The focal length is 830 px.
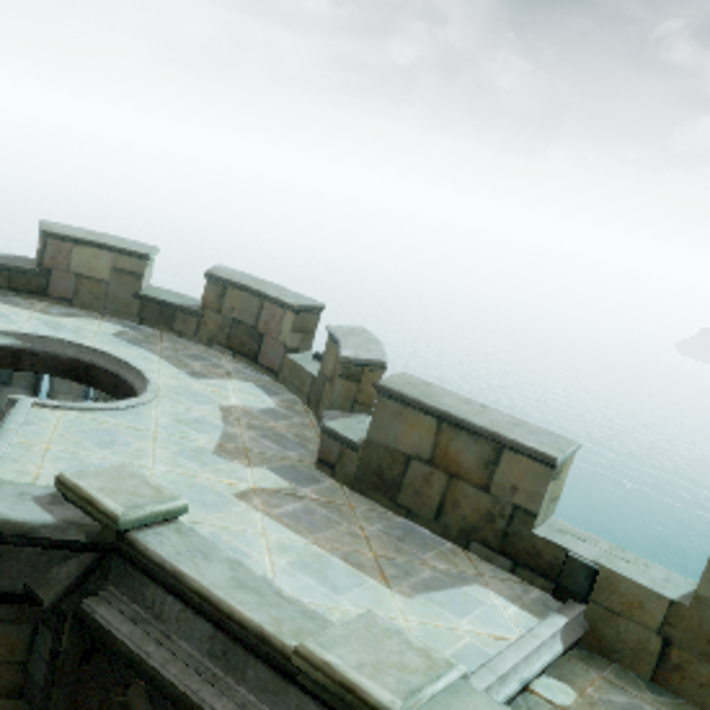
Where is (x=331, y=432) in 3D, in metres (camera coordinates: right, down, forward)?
(-0.36, 1.03, 10.82)

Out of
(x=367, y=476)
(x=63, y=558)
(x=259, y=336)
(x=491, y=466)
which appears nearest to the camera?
(x=63, y=558)

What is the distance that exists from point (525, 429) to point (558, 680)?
2728 millimetres

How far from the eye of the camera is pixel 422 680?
21.0ft

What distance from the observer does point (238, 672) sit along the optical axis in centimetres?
699

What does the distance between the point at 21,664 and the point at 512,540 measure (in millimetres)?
5443

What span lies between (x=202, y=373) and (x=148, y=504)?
6.56 m

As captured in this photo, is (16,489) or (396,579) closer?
(16,489)

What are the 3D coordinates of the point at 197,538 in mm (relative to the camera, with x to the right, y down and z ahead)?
(-1544, 1780, 7801)

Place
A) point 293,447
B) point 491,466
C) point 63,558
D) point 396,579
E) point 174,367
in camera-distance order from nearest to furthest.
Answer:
point 63,558 < point 396,579 < point 491,466 < point 293,447 < point 174,367

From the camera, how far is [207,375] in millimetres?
14004

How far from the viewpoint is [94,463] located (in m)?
9.14

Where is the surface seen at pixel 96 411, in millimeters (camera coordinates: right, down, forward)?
(-3510, 789, 10763)

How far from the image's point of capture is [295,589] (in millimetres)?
7745

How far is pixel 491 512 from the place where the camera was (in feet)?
31.8

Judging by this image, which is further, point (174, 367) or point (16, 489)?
point (174, 367)

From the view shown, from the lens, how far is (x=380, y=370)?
11.5 m

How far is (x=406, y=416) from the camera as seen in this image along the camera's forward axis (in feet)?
33.6

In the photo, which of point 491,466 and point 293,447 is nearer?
point 491,466

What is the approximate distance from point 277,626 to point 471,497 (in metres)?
3.68

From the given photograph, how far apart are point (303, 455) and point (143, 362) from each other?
384cm

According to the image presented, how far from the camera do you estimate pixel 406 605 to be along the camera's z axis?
8117 millimetres

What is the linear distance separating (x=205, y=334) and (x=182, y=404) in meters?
4.00
